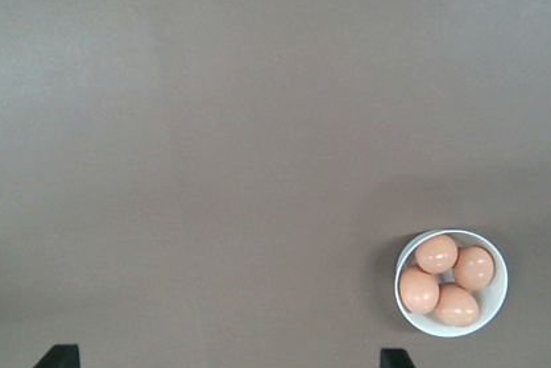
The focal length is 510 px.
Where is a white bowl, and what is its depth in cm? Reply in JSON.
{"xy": [492, 296], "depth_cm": 53.9}
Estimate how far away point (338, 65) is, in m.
0.544
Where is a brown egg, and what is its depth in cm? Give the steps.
Pixel: (418, 286)
Endpoints: (419, 268), (419, 313)
Size in the image = 313 - 268 = 45 px
True size ≈ 4.6 cm
Depth = focal length · true size / size in the image = 510 · 4.6 / 45 = 52.1 cm
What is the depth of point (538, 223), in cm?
56.4
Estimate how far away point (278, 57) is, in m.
0.544
